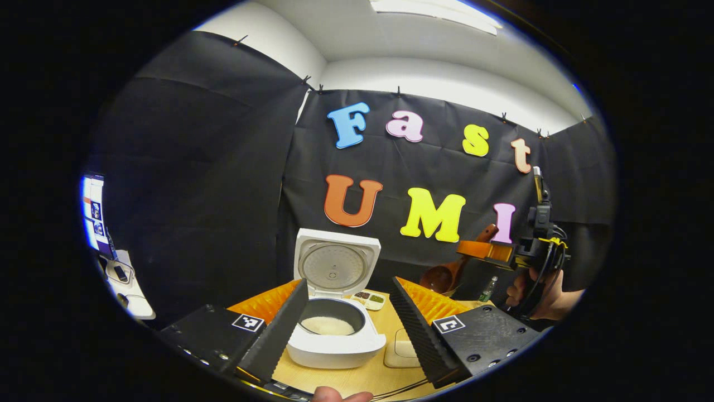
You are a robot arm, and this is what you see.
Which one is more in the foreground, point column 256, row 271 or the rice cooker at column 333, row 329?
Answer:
The rice cooker at column 333, row 329
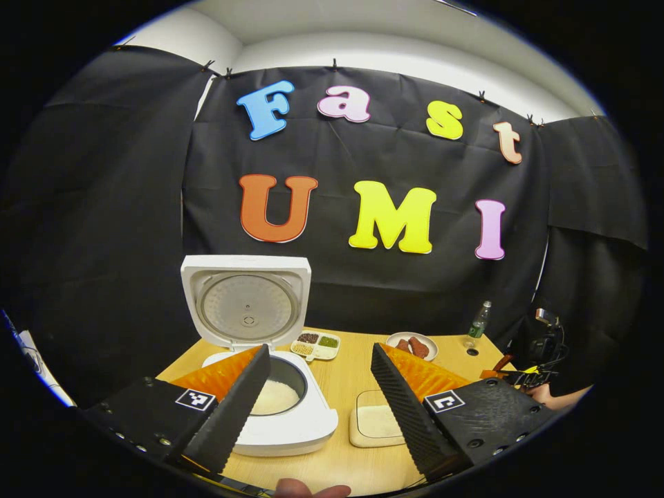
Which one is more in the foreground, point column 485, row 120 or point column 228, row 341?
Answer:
Point column 228, row 341
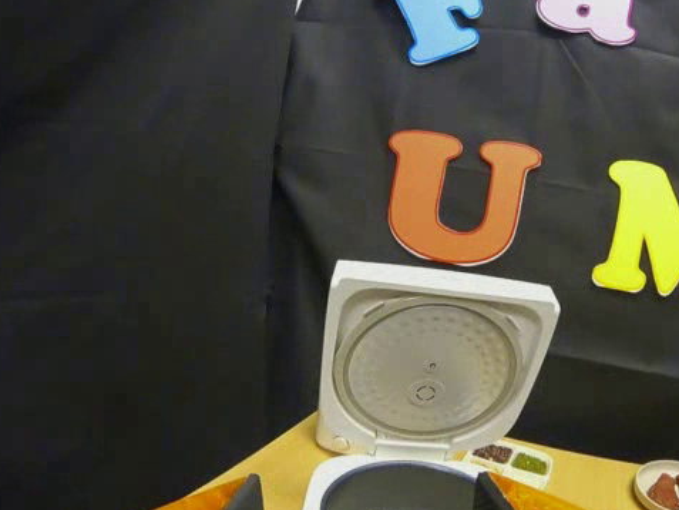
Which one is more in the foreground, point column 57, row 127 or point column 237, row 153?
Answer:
Point column 57, row 127
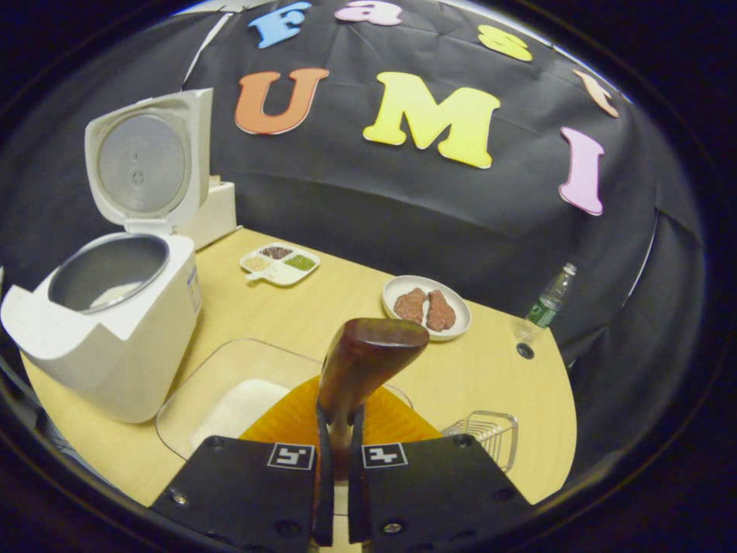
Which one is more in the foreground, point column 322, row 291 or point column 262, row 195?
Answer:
Point column 322, row 291
